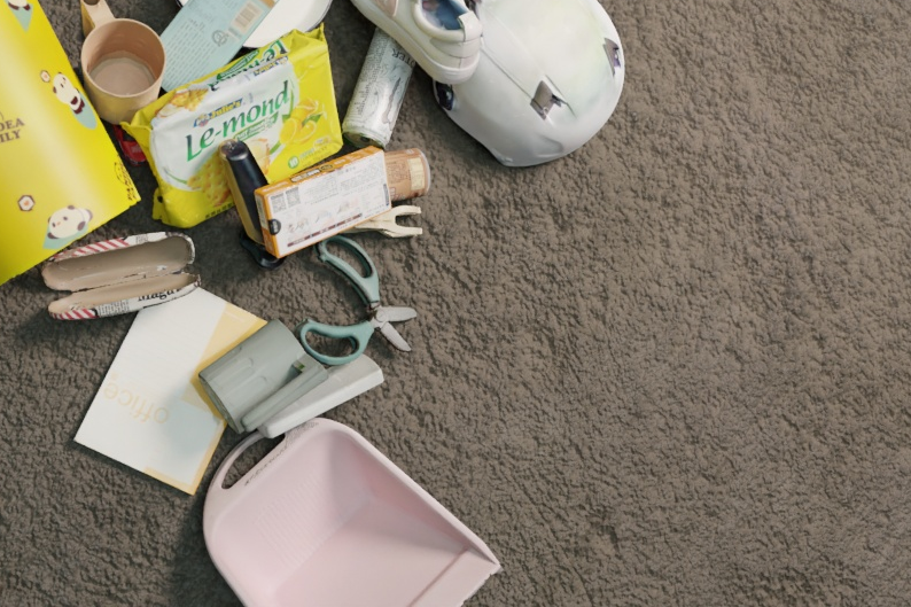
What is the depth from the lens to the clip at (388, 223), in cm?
122.2
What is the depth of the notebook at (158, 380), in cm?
115.5
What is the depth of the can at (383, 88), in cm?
124.0
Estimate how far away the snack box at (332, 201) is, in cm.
114.3
